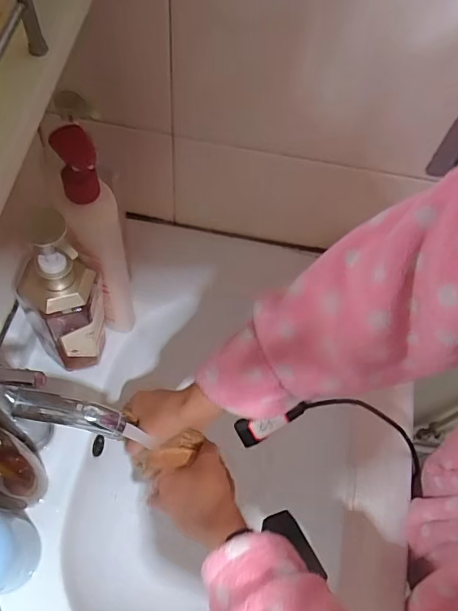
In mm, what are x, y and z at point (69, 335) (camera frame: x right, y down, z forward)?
(-164, 32, 471)

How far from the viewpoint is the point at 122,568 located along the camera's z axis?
514 mm

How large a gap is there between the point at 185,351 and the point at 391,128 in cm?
37.9

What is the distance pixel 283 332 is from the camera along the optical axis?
0.40m

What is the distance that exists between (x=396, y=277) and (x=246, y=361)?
142mm

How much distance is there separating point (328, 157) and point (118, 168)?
246 millimetres

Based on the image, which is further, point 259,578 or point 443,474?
point 443,474

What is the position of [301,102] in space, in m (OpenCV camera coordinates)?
(0.066, -0.189, 0.503)

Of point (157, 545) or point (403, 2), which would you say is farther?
point (157, 545)

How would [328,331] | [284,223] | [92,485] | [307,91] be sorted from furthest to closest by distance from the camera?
[284,223]
[92,485]
[307,91]
[328,331]

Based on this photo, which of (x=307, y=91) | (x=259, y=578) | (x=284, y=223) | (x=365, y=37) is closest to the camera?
(x=259, y=578)

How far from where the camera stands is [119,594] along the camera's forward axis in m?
0.49

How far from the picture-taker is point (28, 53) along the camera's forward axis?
0.31m

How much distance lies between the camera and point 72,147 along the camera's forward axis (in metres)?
0.39

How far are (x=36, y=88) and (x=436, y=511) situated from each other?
45.9cm

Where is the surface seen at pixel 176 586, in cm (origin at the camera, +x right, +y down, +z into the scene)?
(-6.4, 34.9, 53.2)

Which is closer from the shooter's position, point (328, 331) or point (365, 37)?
point (328, 331)

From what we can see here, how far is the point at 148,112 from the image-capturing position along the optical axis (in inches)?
20.88

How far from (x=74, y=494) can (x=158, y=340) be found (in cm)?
22.7

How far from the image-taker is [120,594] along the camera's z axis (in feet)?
1.61

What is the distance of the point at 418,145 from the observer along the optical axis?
0.52 meters

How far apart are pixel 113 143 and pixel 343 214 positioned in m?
0.28

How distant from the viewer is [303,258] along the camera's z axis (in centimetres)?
66.0
